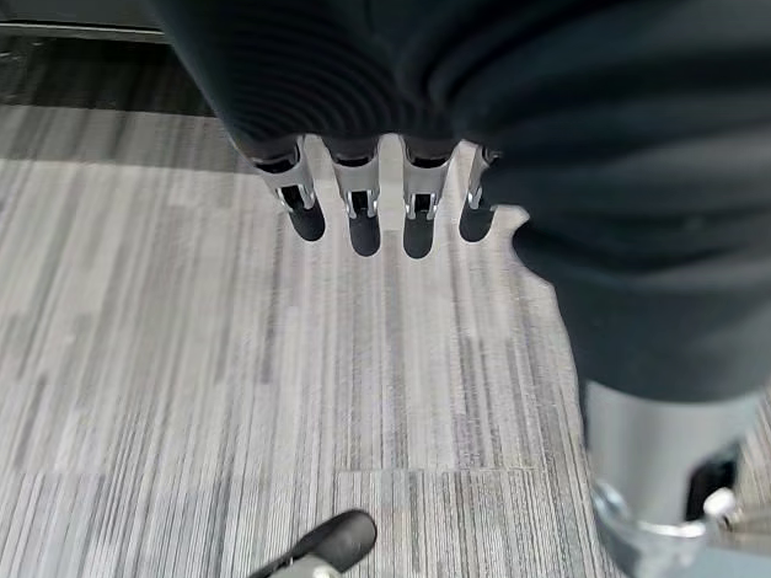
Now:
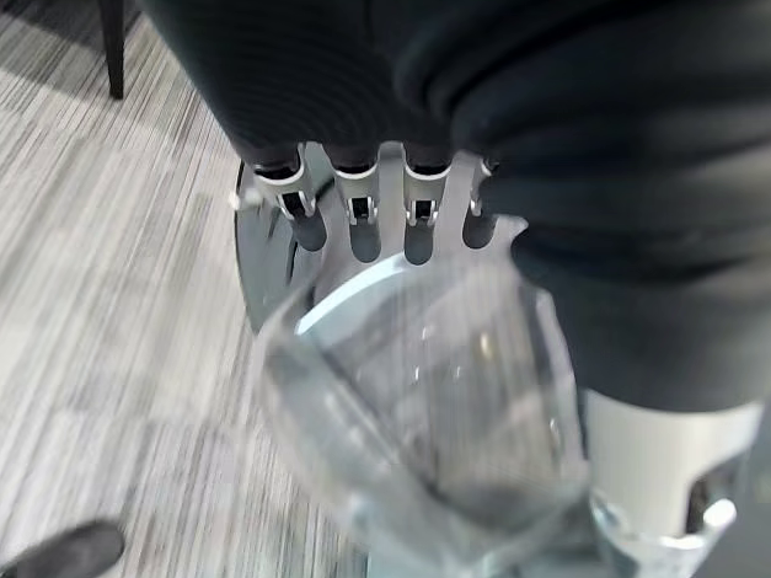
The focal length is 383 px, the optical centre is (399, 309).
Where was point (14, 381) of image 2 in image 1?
[316, 467]
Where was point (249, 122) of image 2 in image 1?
on the gripper
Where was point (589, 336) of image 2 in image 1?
on the gripper
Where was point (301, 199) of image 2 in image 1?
on the gripper
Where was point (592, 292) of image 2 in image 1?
on the gripper
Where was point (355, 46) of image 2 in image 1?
on the gripper
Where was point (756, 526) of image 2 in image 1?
out of view
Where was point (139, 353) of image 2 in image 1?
[401, 424]
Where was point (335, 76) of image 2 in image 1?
on the gripper
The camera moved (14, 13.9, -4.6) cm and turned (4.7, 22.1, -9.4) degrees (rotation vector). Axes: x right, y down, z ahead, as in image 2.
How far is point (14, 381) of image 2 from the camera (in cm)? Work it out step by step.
Same point in image 1: (316, 467)
Lens distortion: small
Corrected for the turn = (316, 467) rotated by (-4.7, -22.1, 9.4) degrees = (93, 509)
Disparity in y = 509 - 381 = 128 px
Pixels from centre = 509 - 309 = 200 px
Depth = (focal length × move down - pixels from centre × move ahead) / disparity = (383 × 13.9 - 200 × (-4.6)) / 128 = (5323.7 - (-920)) / 128 = 6243.7 / 128 = 48.8 cm
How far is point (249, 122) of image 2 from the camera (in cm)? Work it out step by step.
Same point in image 1: it moves with the camera, so can't triangulate
Estimated depth ≈ 8.1 cm
